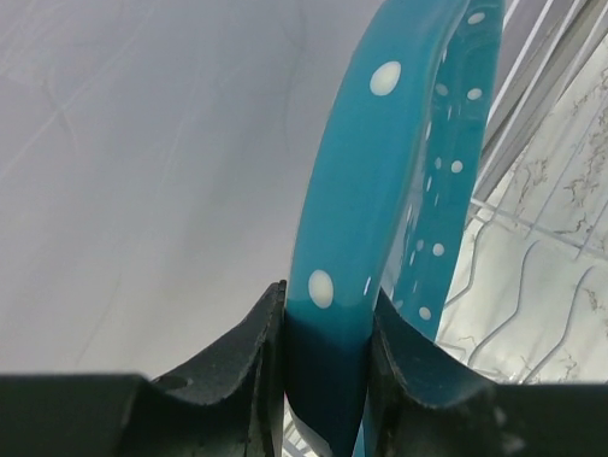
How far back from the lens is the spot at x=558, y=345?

approximately 302 mm

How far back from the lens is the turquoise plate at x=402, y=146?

approximately 93 mm

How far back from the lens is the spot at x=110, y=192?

approximately 214 mm

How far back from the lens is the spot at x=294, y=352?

approximately 105 mm

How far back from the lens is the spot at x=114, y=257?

approximately 235 mm

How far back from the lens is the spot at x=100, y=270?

approximately 234 mm

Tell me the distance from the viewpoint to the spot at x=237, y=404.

approximately 65 mm

